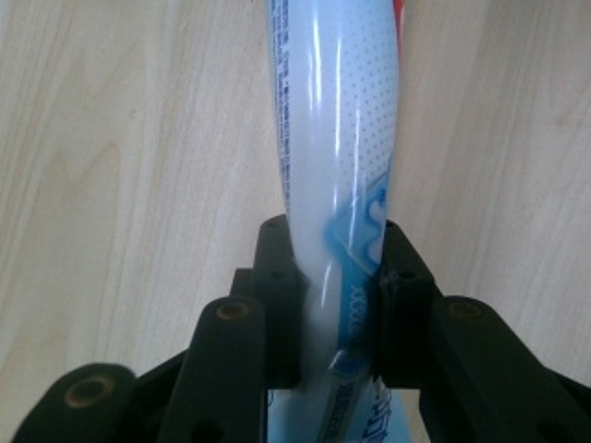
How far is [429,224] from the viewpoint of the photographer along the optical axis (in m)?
0.16

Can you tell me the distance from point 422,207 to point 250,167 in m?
0.07

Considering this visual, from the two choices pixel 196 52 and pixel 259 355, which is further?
pixel 196 52

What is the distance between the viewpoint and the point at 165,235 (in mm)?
163

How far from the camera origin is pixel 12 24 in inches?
6.23

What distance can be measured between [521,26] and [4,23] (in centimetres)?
20.5

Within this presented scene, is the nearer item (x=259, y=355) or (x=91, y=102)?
(x=259, y=355)

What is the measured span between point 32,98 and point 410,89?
15.2 centimetres

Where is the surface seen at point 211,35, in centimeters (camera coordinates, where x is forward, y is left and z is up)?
(15.7, 3.3, 7.3)

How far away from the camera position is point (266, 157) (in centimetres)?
16.0

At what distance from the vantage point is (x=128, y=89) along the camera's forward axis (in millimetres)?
159

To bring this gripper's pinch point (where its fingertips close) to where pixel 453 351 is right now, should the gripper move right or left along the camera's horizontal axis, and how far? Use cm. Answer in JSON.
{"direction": "right", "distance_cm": 1.7}

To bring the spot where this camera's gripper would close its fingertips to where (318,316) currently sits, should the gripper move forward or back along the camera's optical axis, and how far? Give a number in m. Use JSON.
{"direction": "back", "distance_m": 0.033}

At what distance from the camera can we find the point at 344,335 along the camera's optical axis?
0.262 feet

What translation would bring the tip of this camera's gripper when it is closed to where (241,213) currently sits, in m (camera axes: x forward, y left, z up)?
(0.048, 0.030, 0.011)

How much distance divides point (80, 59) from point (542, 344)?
0.22 metres

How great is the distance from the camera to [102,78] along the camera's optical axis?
0.16m

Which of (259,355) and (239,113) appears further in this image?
(239,113)

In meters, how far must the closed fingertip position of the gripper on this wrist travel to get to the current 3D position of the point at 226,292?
0.07

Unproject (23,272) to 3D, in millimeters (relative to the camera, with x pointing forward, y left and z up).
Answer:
(165, 114, -21)

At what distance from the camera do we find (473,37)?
156 mm

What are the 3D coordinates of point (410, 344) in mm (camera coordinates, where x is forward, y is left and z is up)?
(77, -22, -23)

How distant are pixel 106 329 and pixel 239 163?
8.9 cm

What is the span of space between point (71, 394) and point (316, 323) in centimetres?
4.4

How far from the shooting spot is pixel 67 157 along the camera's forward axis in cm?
16.1
